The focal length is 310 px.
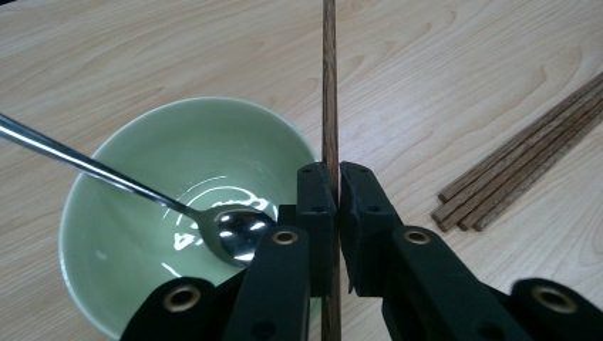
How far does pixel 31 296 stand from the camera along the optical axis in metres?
0.187

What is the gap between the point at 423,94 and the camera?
261 millimetres

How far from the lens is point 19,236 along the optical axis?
20.2 centimetres

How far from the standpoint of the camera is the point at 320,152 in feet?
0.771

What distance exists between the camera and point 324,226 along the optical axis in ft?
0.260

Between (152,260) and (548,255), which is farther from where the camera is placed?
(548,255)

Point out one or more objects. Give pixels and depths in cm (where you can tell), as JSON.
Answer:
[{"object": "single brown wooden chopstick", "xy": [329, 85]}, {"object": "metal spoon", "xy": [142, 191], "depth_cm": 15.9}, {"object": "bowl", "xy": [100, 249], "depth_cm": 15.0}]

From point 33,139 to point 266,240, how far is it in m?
0.132

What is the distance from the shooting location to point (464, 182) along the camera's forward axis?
0.722 ft

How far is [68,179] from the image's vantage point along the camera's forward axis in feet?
0.724

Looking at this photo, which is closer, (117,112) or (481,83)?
(117,112)

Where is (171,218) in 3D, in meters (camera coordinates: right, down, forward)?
(-0.083, 0.030, 0.196)

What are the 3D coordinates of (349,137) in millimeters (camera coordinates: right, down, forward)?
(37, -26, 241)

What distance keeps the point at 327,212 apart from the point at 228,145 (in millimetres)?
124

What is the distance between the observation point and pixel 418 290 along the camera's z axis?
5.8 cm

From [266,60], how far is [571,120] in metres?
0.255

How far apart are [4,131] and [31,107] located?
153 millimetres

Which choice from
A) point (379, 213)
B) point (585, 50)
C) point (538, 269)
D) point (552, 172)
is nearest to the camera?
point (379, 213)
